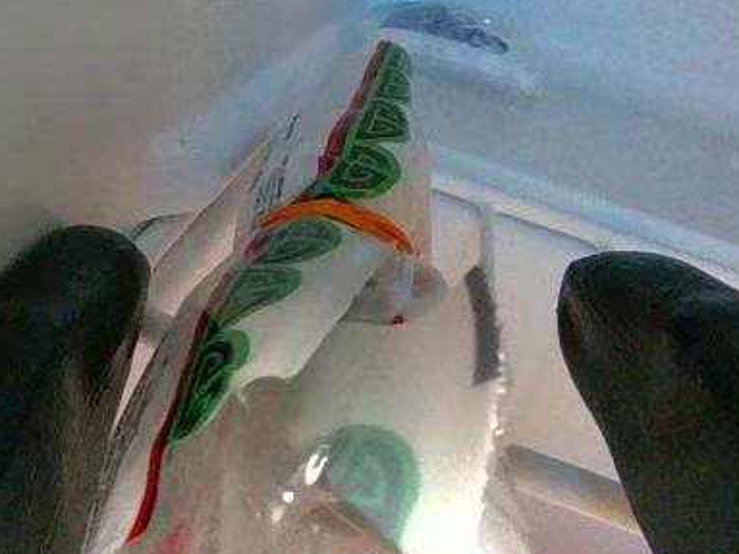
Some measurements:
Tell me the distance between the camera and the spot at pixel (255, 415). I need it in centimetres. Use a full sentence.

From where the picture was taken, the spot at pixel (255, 415) is about 6.7 centimetres away.

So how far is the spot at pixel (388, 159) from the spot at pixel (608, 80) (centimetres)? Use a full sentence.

The real-world distance between the spot at pixel (388, 159) and the spot at pixel (608, 80) is approximately 22.2 centimetres.

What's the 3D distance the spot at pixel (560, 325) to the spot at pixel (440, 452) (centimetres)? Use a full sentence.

Measured in 3D, the distance from the spot at pixel (560, 325) to the spot at pixel (440, 452) is 4.6 centimetres.

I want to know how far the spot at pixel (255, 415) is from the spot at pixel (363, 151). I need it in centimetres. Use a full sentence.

The spot at pixel (363, 151) lies at a distance from the spot at pixel (255, 415) of about 5.0 centimetres.

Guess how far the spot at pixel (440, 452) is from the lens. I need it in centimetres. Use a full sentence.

The estimated depth of the spot at pixel (440, 452) from the camera is 6.6 centimetres.

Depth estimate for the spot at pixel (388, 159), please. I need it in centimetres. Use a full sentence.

The distance between the camera and the spot at pixel (388, 159) comes out to 10.6 centimetres.

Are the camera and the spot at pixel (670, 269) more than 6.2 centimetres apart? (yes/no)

Yes

